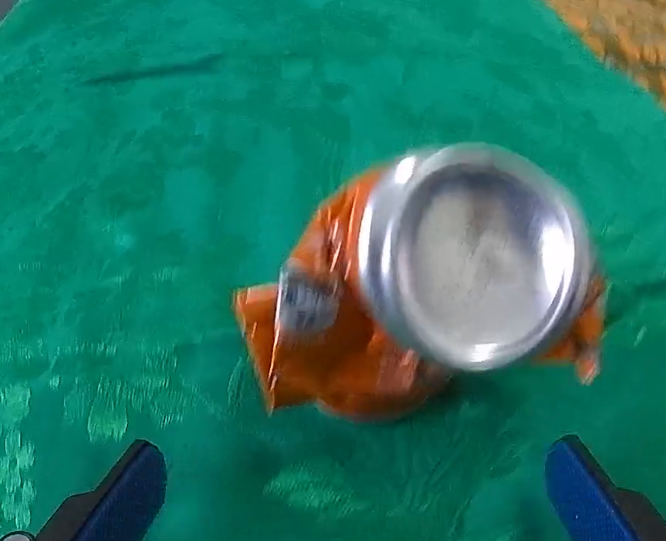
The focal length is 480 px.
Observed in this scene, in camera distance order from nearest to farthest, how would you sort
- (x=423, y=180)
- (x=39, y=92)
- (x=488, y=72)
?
(x=423, y=180), (x=39, y=92), (x=488, y=72)

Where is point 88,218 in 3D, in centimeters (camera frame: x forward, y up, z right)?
(17.9, 2.4, -10.2)

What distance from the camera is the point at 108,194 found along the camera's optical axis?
190 mm

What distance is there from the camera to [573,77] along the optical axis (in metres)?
0.361

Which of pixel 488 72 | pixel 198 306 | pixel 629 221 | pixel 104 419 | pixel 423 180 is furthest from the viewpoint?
pixel 488 72

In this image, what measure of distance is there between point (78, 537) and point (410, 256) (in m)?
0.084

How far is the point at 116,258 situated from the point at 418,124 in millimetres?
171

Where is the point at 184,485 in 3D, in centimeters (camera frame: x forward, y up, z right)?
(11.2, -5.6, -4.0)

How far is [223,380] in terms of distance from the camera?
0.134 m

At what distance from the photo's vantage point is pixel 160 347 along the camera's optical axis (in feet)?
0.460

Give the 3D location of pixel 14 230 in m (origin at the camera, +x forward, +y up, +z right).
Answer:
(0.172, 0.021, -0.139)

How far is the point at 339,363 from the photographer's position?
0.108 m

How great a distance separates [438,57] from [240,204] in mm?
229

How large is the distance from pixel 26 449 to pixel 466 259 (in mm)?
131

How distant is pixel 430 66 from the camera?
0.314 m

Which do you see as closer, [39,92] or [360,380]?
[360,380]

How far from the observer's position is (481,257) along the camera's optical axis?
0.097m

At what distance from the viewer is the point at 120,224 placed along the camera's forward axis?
6.97 inches

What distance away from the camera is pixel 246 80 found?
0.269m

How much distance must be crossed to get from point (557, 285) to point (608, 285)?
109 millimetres

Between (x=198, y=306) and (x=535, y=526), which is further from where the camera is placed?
(x=198, y=306)

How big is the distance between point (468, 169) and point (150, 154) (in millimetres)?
166

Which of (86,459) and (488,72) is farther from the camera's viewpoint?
(488,72)
